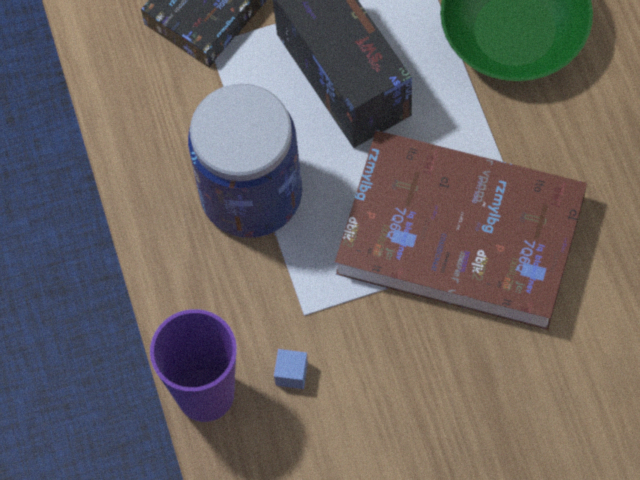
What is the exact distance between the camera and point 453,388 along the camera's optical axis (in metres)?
1.831

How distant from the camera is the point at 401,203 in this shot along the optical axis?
1.862 m

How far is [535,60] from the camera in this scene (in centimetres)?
193.8

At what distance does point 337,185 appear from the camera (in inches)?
74.88

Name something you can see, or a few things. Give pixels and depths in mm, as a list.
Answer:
- cup [196, 362]: 1828 mm
- book [461, 229]: 1851 mm

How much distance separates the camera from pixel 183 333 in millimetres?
1775

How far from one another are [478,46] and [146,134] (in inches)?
11.89

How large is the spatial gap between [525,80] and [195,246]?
32.5cm

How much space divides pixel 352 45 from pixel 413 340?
0.254 m

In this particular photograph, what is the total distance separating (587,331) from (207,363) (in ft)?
1.045

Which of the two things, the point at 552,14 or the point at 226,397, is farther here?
the point at 552,14

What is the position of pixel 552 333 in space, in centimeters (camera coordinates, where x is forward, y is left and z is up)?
(184.6, -19.4, -7.8)

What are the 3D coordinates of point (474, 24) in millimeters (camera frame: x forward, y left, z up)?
(1954, -137, 191)

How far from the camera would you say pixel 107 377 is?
8.284 ft

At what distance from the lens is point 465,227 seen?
6.075ft

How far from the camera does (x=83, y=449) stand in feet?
8.181

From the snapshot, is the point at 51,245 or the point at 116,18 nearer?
the point at 116,18

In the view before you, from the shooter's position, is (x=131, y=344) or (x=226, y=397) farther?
(x=131, y=344)
